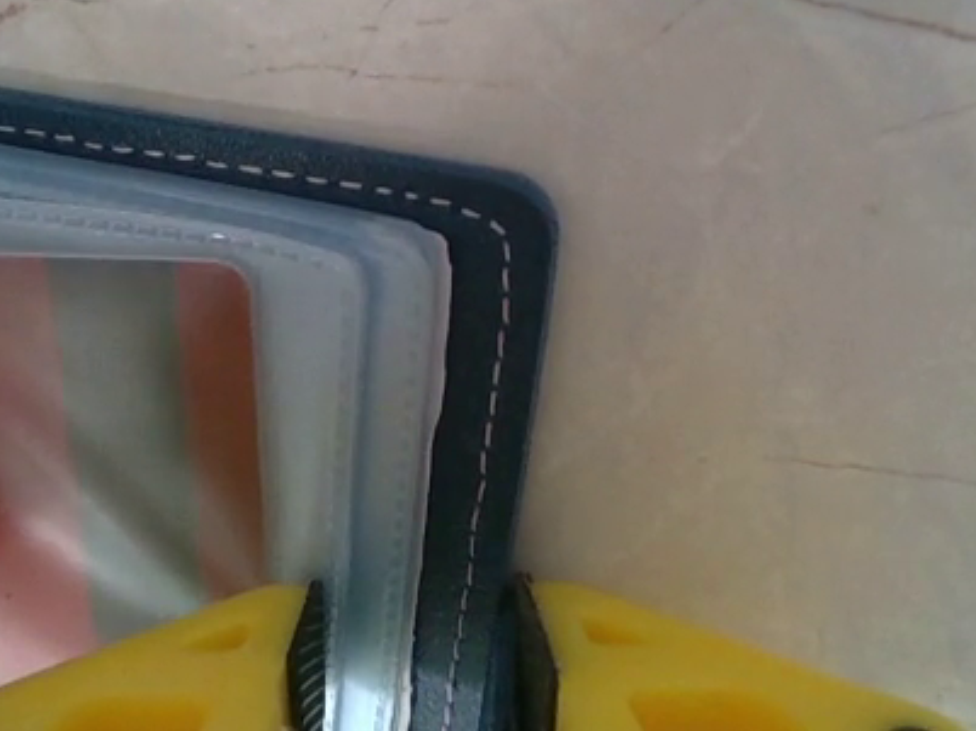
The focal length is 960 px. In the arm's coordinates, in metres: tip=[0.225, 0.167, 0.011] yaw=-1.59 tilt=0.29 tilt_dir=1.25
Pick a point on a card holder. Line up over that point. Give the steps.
Card holder: at (486, 319)
Spot straight below the gripper: (416, 633)
Offset right in the image ≈ 0.006 m
Offset up in the image ≈ 0.033 m
Image right, in the arm's axes = (cos(yaw), sin(yaw)) = (cos(-1.59), sin(-1.59)) = (-0.019, -1.000)
Image up, in the arm's axes = (-sin(yaw), cos(yaw)) = (1.000, -0.019)
Move = offset right * image right + offset up * image up = 0.006 * (-0.019, -1.000) + 0.033 * (1.000, -0.019) = (0.033, -0.007) m
New position = tip + move = (0.225, 0.167) + (0.033, -0.007) = (0.258, 0.160) m
Distance to move = sqrt(0.033^2 + (-0.007)^2) = 0.034 m
Lined up already (within 0.02 m)? 0.034 >= 0.02, so no
